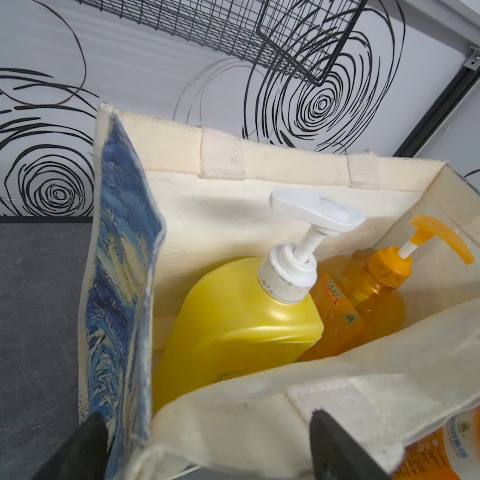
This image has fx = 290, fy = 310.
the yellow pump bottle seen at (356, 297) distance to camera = 30.0 centimetres
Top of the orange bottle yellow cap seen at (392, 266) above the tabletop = 26.8 centimetres
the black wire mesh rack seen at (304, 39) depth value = 44.8 centimetres
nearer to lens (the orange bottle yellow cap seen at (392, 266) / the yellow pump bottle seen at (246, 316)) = the yellow pump bottle
